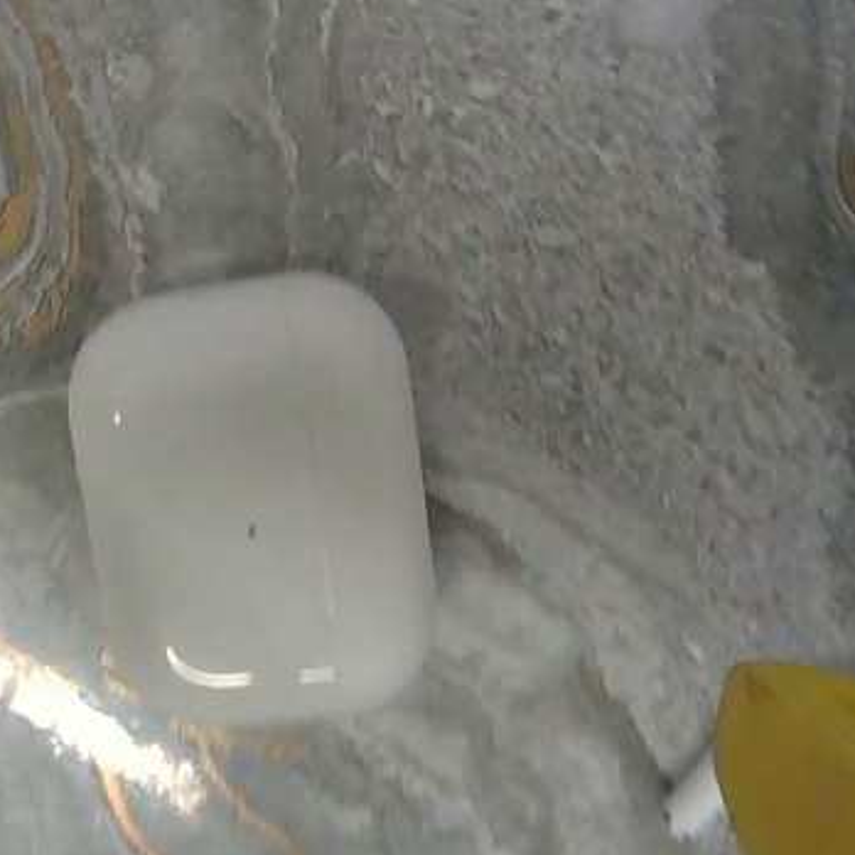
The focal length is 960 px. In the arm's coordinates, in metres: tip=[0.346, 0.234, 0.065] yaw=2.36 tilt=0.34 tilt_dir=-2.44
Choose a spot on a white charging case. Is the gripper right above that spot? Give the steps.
White charging case: pixel (242, 411)
Going straight down, the gripper lands at: (309, 602)
Error right in the picture ≈ -0.008 m
Error up in the picture ≈ 0.025 m
Picture right, in the arm's axes = (cos(yaw), sin(yaw)) = (cos(2.36), sin(2.36)) = (-0.710, 0.704)
Picture up, in the arm's axes = (-sin(yaw), cos(yaw)) = (-0.704, -0.710)
Move = error right × picture right + error up × picture up = -0.008 × (-0.710, 0.704) + 0.025 × (-0.704, -0.710) = (-0.012, -0.023) m
Goal = tip + move = (0.346, 0.234) + (-0.012, -0.023) = (0.334, 0.211) m
Length of the move = √((-0.012)² + (-0.023)²) = 0.026 m
Lined up (within 0.02 m)? 0.026 ≥ 0.02, so no
